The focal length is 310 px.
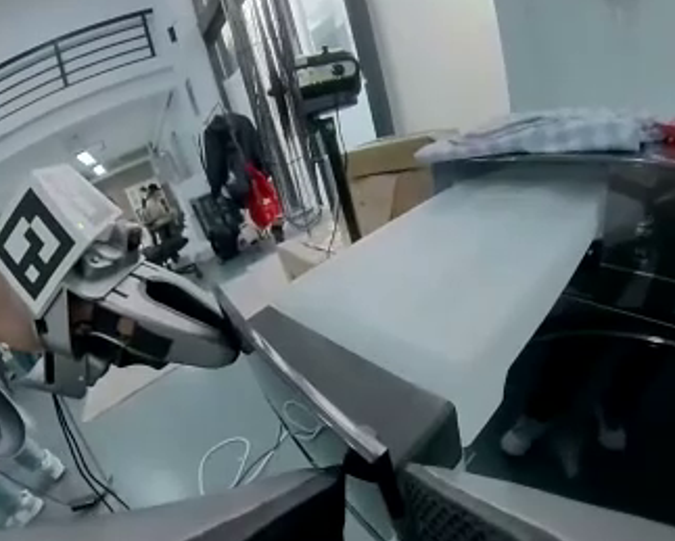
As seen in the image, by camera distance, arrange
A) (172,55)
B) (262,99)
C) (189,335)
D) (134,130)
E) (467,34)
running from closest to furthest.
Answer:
(189,335), (467,34), (262,99), (172,55), (134,130)

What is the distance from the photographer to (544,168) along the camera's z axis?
0.882ft

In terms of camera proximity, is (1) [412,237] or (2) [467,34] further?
(2) [467,34]

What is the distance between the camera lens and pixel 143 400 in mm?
1611

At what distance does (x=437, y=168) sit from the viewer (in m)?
0.371

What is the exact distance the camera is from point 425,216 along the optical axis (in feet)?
1.023

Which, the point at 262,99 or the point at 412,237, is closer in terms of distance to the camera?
the point at 412,237

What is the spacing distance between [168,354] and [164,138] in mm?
5380

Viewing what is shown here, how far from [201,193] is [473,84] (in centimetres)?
356.7

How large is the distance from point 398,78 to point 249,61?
184.2cm

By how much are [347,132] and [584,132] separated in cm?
210.5

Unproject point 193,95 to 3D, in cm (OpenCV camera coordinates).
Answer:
(-172.4, -210.1, 349.4)

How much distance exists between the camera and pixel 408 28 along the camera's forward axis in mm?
1430

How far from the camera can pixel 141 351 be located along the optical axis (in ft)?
0.685

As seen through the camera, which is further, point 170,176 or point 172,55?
point 170,176

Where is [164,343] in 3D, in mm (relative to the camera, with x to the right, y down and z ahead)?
(-123, 48, 208)

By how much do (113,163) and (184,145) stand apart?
4.251ft

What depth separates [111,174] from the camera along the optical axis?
433.1 cm

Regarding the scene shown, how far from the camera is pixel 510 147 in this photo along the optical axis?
0.281m

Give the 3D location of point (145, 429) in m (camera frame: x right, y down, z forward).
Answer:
(-1.001, 0.767, 1.377)

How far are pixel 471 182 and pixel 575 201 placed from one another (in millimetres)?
126

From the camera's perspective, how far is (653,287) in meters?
0.196

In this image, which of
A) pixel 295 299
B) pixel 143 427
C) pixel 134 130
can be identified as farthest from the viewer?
pixel 134 130
